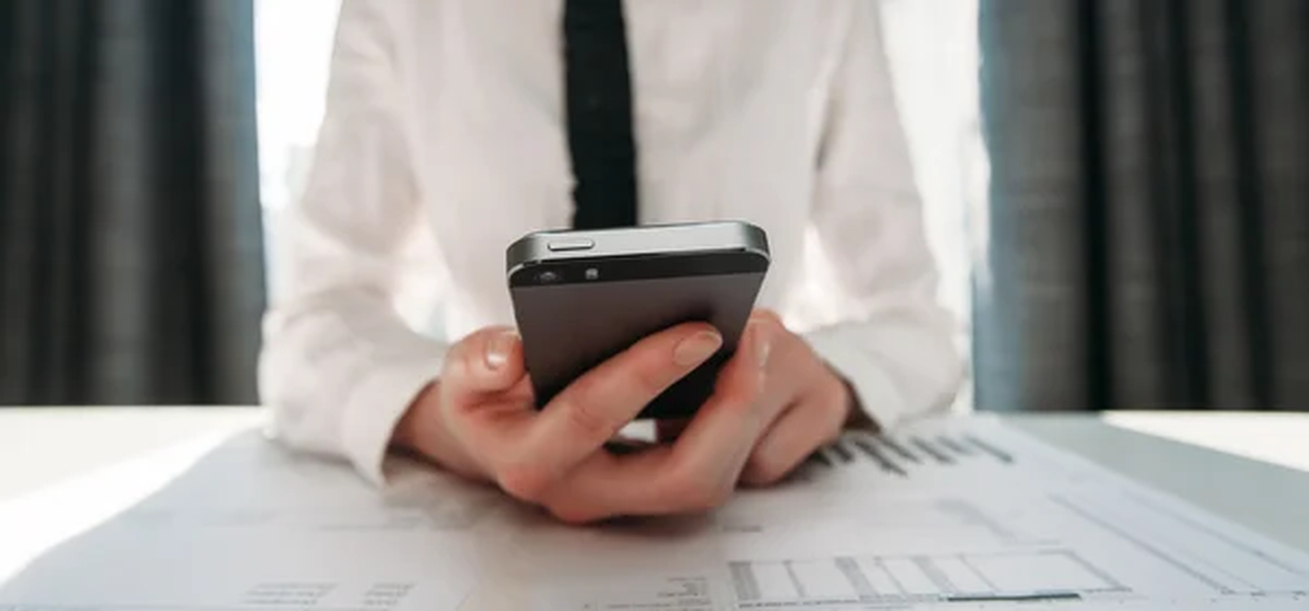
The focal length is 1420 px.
1. What's the range from the camera to the smartphone at (631,297)?
approx. 33.3 centimeters
2. camera to the spot at pixel (710,454) distance pls
approx. 37.4 centimeters
3. depth of the spot at pixel (707,454)
approx. 37.4 centimeters
4. So is the spot at pixel (557,369) further from the camera than 60 centimeters, would you say? Write 1 for yes and 0 for no.
0
5. What's the distance to the spot at pixel (675,358) from the camera position?
approx. 34.5 centimeters
